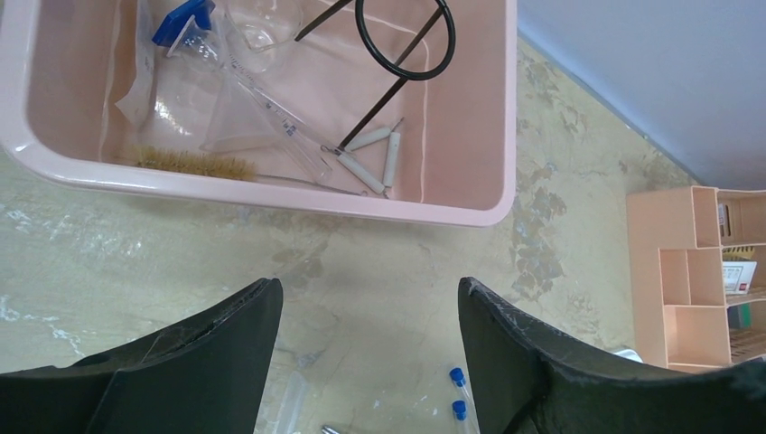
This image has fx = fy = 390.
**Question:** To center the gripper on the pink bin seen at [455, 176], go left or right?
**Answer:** right

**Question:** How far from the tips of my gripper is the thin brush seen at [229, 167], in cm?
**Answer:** 22.9 centimeters

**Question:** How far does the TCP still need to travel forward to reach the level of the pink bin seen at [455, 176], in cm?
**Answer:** 16.9 centimeters

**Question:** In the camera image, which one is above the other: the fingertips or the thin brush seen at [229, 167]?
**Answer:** the thin brush seen at [229, 167]

